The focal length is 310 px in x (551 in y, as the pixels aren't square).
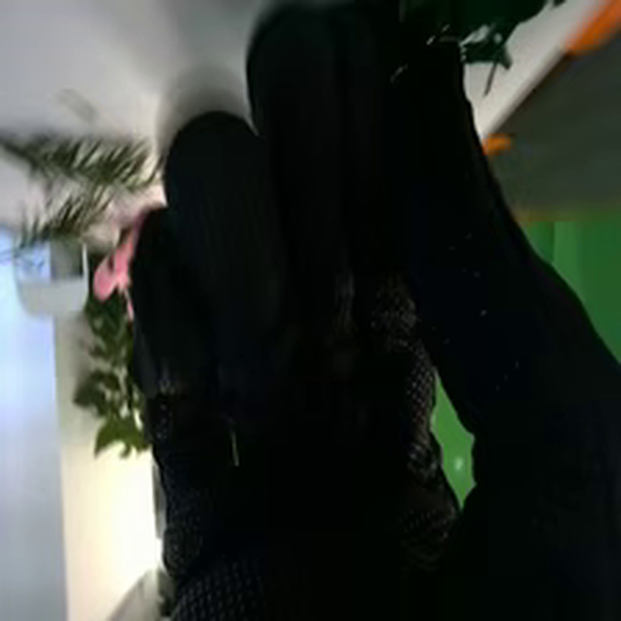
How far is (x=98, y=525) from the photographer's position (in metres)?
2.738

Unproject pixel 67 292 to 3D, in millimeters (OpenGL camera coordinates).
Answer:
(-1847, 67, -2334)

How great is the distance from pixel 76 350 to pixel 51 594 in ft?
3.539

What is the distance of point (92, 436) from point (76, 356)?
1.381ft

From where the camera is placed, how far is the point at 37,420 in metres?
2.414

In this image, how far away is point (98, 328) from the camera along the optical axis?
106.61 inches

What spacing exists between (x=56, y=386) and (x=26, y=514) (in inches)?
23.81

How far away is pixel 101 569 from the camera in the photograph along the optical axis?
2.789 metres

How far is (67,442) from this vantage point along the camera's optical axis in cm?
248.2

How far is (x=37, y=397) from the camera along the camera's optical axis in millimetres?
2412

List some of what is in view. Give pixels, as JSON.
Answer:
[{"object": "dark leafy stem", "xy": [467, 18]}]

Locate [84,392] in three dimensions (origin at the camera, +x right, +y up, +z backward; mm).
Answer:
(-1923, -398, -2609)

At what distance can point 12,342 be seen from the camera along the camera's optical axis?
2.395 meters

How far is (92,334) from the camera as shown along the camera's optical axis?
105.48 inches

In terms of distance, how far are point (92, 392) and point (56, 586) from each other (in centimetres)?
86.2
